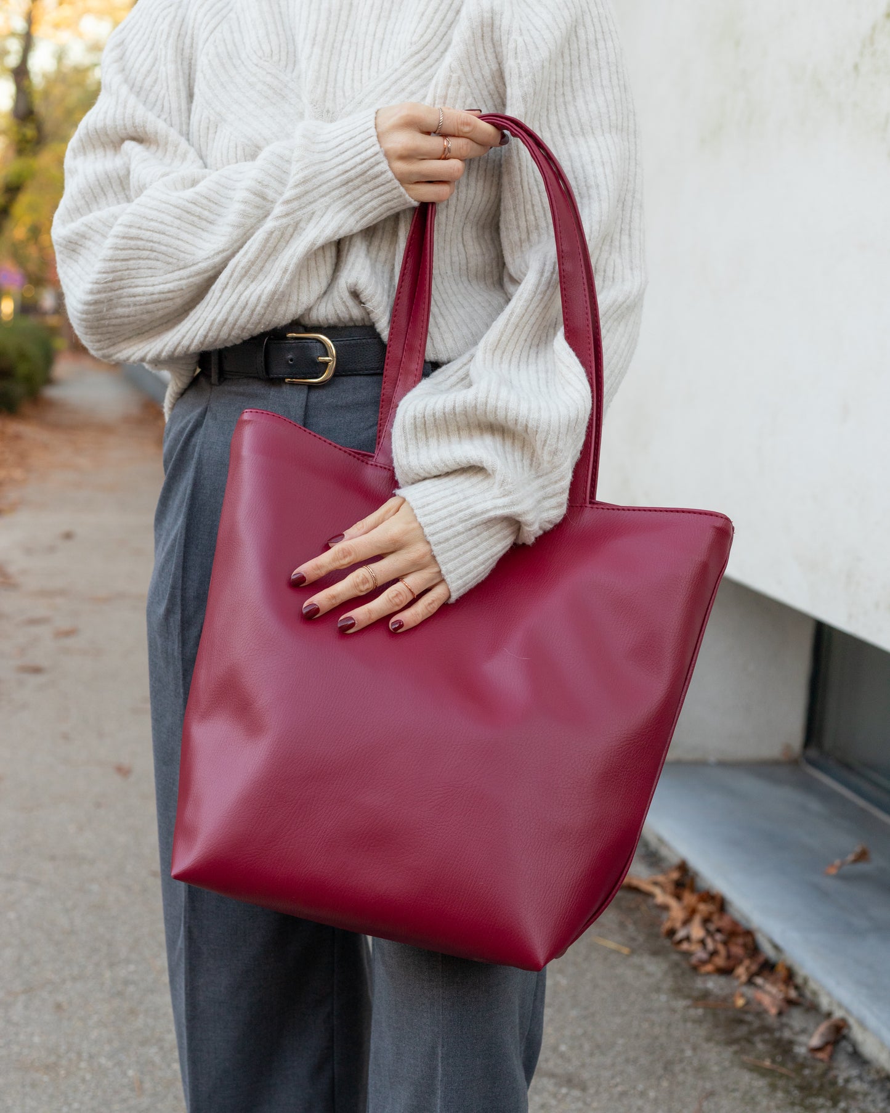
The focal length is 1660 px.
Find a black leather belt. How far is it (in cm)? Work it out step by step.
Location: (298, 355)
Edges: (198, 362), (438, 364)
Size in pixels = √((438 − 198)² + (364 − 362)²) = 240 px
Actual size ≈ 19.5 cm
Depth = focal length × actual size ÷ size in pixels = 1660 × 19.5 ÷ 240 = 134.9 cm
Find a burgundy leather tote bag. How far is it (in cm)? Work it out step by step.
Location: (453, 701)
Edges: (366, 929), (560, 167)
Size in pixels = √((560 − 366)² + (929 − 167)²) = 786 px
Actual size ≈ 55.5 cm
Depth = focal length × actual size ÷ size in pixels = 1660 × 55.5 ÷ 786 = 117.2 cm
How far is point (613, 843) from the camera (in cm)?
117.1
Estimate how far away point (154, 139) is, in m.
1.375
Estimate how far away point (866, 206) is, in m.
1.973
